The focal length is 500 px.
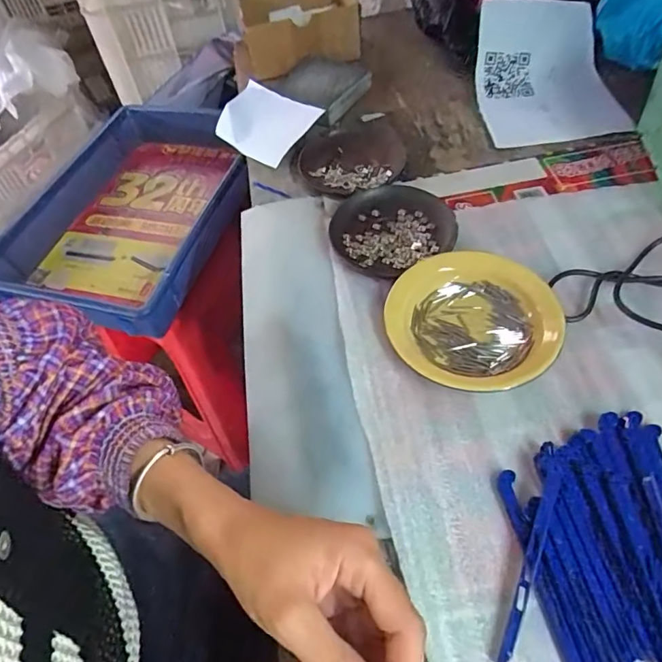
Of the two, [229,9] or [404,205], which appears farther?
[229,9]

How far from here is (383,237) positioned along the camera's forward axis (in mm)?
474

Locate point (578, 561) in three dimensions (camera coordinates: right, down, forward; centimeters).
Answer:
(14.7, 13.8, 30.2)

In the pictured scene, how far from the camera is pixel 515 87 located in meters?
0.610

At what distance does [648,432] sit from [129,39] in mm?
1130

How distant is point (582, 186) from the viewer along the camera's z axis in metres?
0.509

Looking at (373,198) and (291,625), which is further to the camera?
(373,198)

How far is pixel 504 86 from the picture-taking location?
614 millimetres

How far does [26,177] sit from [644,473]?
4.434 ft

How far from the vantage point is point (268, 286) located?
0.466m

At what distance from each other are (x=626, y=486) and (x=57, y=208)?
2.808 ft

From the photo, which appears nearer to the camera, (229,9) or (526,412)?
(526,412)

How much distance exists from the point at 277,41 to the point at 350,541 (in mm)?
665

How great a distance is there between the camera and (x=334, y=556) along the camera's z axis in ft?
0.794

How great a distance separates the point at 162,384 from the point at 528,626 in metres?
0.277

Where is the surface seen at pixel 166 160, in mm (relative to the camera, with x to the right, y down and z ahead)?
(-286, -296, 847)

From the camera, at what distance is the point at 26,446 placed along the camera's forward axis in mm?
311

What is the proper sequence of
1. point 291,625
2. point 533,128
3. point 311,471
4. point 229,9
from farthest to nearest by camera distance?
point 229,9
point 533,128
point 311,471
point 291,625

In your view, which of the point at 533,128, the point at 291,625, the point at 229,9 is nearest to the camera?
the point at 291,625

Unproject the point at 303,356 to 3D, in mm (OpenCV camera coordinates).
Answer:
(-23, 21, 416)

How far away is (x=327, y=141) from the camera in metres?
0.568

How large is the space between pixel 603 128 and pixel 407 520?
0.485 metres

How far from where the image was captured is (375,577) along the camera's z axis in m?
0.237
